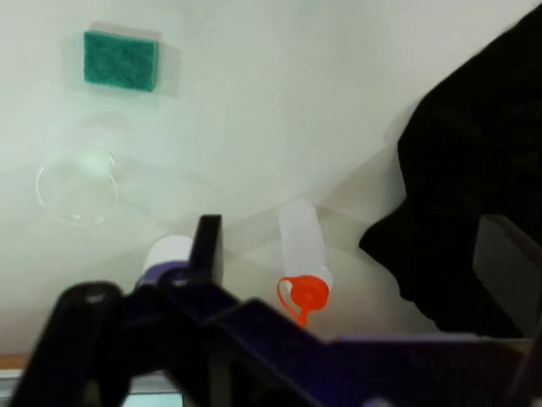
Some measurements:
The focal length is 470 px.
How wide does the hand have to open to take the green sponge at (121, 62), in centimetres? 6.1
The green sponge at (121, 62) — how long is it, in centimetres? 8.8
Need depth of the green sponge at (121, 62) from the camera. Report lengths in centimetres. 55.9
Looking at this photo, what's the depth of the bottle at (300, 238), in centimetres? 56.7
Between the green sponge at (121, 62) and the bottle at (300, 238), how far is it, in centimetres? 30.0
